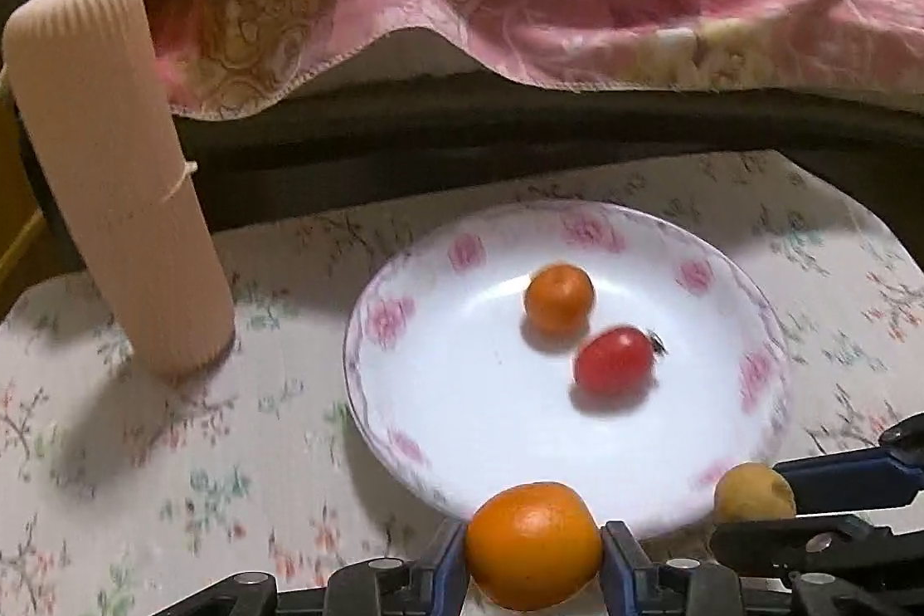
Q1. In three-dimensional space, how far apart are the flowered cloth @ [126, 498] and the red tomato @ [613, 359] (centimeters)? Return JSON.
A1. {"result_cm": 22.0}

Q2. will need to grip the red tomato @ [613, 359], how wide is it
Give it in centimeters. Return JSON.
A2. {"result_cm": 3.4}

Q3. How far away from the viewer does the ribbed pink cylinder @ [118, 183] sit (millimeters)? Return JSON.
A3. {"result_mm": 186}

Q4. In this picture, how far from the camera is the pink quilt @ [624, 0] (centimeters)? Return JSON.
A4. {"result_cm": 26.4}

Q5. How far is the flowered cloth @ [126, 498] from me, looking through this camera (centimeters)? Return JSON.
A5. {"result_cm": 22.5}

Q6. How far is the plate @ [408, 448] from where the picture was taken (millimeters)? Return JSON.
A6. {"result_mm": 225}

